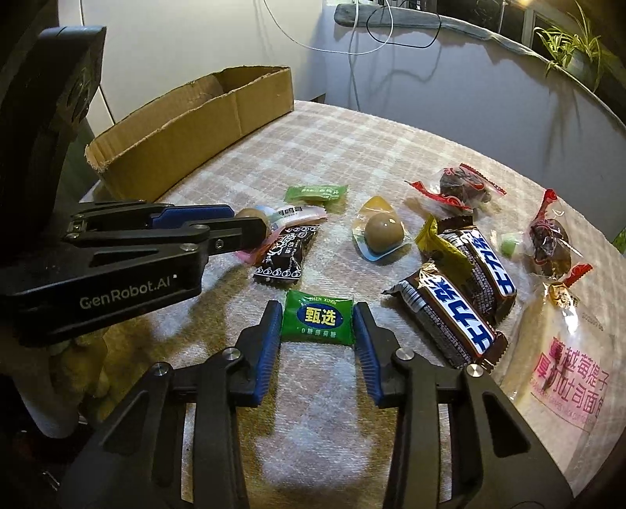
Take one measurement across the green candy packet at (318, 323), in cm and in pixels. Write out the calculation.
Physical size ≈ 2.4 cm
Edges: (317, 341), (320, 296)
Apparent size = sqrt((320 - 317)^2 + (341 - 296)^2) = 45 px
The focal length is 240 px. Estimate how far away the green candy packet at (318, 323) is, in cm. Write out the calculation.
Depth = focal length * physical size / apparent size = 240 * 2.4 / 45 = 12.8 cm
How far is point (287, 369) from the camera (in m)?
0.109
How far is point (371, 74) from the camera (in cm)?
55.8
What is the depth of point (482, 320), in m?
0.101
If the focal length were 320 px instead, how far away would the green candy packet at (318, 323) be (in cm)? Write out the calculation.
Depth = focal length * physical size / apparent size = 320 * 2.4 / 45 = 17.1 cm
